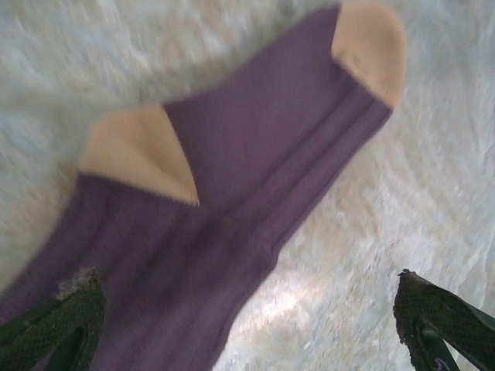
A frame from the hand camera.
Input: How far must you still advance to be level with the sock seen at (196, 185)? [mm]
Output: 41 mm.
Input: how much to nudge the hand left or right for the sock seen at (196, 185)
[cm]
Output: 2.2 cm left, approximately.
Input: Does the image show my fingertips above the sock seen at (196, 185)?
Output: No.
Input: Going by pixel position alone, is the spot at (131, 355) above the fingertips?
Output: No.
